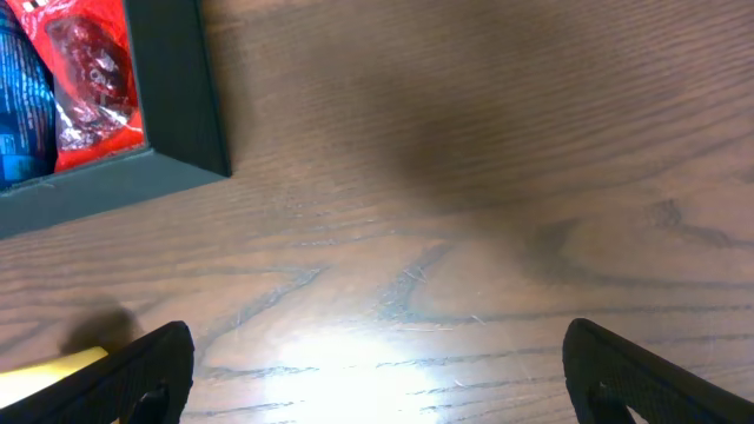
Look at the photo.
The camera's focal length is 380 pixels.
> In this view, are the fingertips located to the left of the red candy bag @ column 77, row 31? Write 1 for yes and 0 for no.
0
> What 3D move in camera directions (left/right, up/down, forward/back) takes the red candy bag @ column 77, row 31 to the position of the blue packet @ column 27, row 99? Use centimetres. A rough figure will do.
left 5, down 3, forward 2
